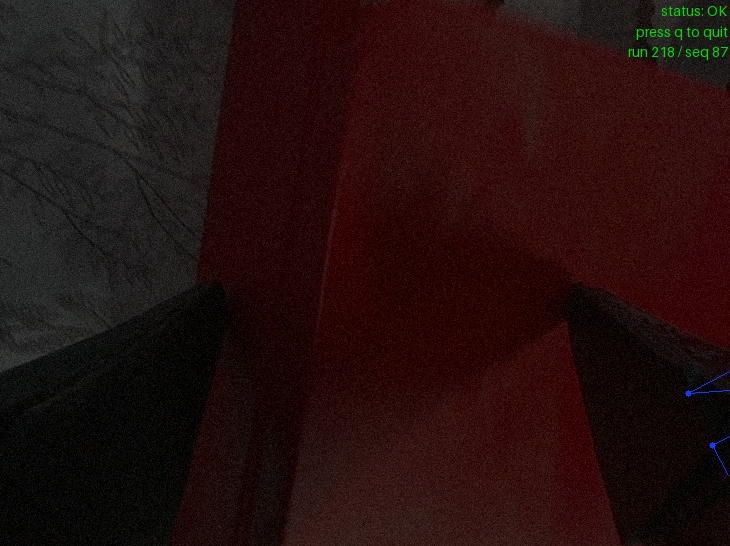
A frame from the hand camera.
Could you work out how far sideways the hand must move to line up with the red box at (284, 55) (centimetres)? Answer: left 2.5
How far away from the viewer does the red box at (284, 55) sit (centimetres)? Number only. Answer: 12.9
